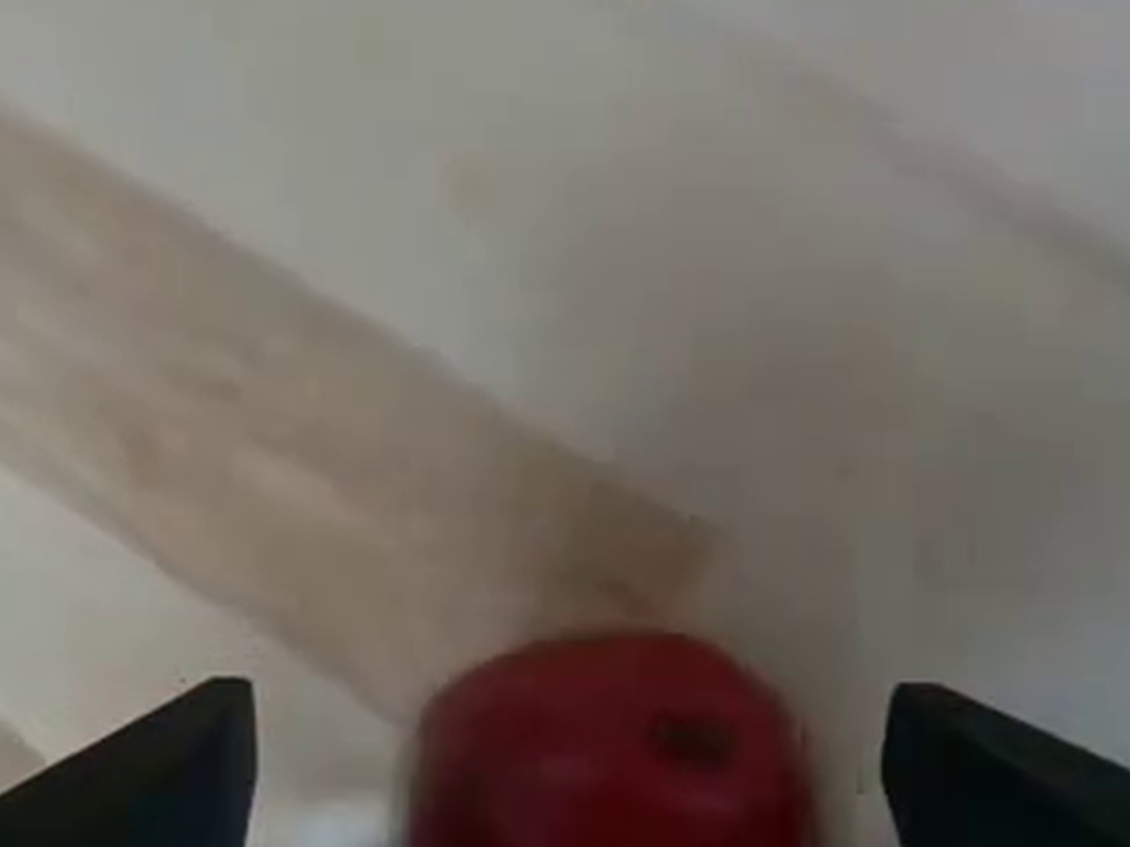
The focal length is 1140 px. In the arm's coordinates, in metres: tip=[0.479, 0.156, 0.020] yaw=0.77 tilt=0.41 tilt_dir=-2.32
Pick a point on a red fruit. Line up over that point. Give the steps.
Red fruit: at (613, 827)
Where the gripper would land: (595, 700)
Gap right in the image ≈ 0.004 m
Gap up in the image ≈ -0.008 m
Image right, in the arm's axes = (cos(yaw), sin(yaw)) = (cos(0.77), sin(0.77)) = (0.718, 0.696)
Image up, in the arm's axes = (-sin(yaw), cos(yaw)) = (-0.696, 0.718)
Move = gap right · image right + gap up · image up = 0.004 · (0.718, 0.696) + (-0.008) · (-0.696, 0.718) = (0.008, -0.003) m
Target = tip + move = (0.479, 0.156) + (0.008, -0.003) = (0.487, 0.153) m
Distance to move = √(0.008² + (-0.003)²) = 0.009 m
Lined up already (within 0.02 m)? 0.009 < 0.02, so yes
